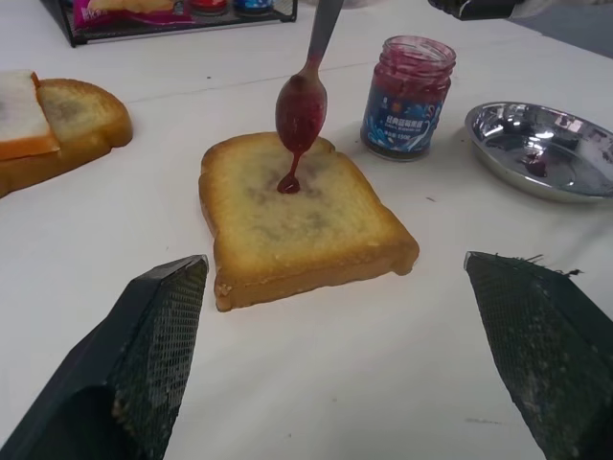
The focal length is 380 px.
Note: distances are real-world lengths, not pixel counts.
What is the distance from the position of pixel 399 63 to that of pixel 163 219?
194mm

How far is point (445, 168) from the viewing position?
0.310 m

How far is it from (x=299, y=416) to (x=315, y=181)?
0.462 feet

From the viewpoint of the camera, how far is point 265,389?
0.160m

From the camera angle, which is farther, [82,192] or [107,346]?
[82,192]

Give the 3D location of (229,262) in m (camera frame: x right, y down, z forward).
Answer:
(-0.038, 0.014, 0.187)

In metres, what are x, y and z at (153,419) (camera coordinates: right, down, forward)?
(-0.028, 0.034, 0.069)

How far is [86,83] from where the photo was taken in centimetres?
31.0

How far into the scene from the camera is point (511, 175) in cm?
28.4

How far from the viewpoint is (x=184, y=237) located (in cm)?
22.3

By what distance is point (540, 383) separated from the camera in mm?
71

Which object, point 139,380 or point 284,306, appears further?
point 284,306

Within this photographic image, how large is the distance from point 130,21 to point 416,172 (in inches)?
16.12

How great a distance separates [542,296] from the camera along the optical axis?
0.069 m

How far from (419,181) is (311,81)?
0.132m

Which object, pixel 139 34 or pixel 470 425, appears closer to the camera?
pixel 470 425

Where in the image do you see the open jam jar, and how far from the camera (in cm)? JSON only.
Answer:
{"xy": [409, 96], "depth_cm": 27.0}

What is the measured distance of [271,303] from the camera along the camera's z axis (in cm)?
19.5

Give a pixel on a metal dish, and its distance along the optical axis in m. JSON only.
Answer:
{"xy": [541, 149], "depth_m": 0.339}
